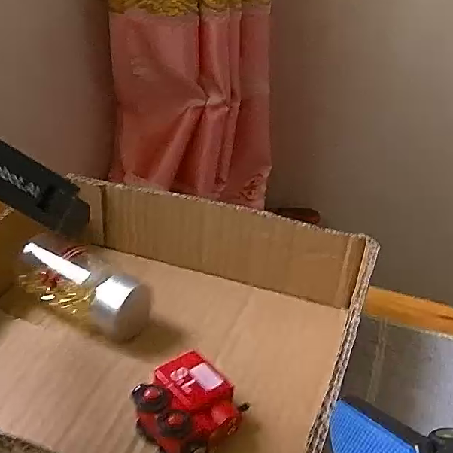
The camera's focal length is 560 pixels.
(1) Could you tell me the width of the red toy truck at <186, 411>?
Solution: ~2.1 inches.
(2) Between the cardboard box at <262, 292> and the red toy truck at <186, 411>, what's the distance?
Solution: ~6.4 inches.
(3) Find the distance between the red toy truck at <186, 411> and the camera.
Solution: ~11.0 inches.
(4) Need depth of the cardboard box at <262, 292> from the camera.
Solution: ~16.5 inches.
